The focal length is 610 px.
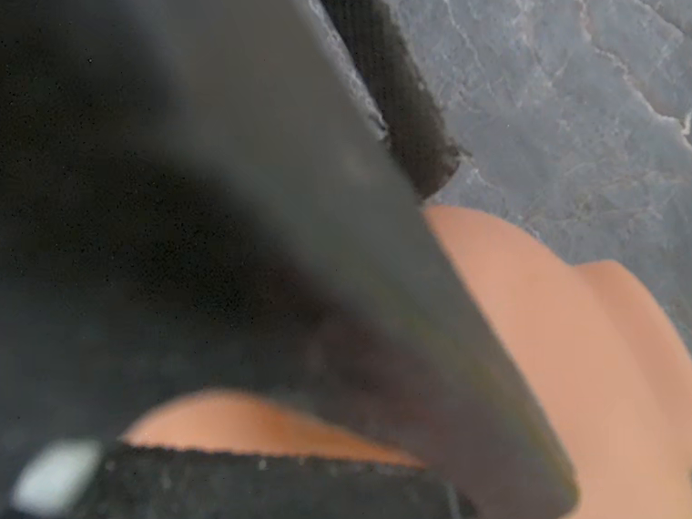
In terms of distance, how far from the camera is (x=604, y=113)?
19.5cm

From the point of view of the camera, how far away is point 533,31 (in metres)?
0.191

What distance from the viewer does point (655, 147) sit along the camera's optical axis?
0.198 m

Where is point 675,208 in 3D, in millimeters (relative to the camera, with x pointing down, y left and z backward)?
(-15, -104, -200)

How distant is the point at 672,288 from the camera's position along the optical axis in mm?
201

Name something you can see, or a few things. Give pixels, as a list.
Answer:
- pink pig (620, 486)

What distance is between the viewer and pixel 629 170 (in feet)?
0.646

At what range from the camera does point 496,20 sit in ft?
0.620

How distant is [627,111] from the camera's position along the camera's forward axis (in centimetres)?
19.6

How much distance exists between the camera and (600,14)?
194mm
